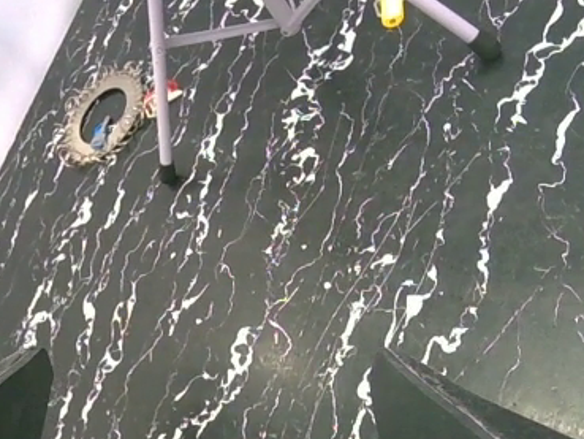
Does the spot at pixel (421, 114) lie beyond 1 m of the camera? Return a boolean. false
Does the spot at pixel (358, 219) lie beyond 0.2 m of the camera? Return a boolean. true
Does the spot at pixel (59, 370) lie beyond 1 m of the camera? Return a boolean. false
Does the spot at pixel (268, 203) lie beyond 0.29 m of the camera? Return a boolean. true
Does the spot at pixel (179, 100) lie beyond 0.3 m of the camera? Return a boolean. true
Does the spot at pixel (113, 346) lie beyond 0.44 m of the camera? Return a boolean. true
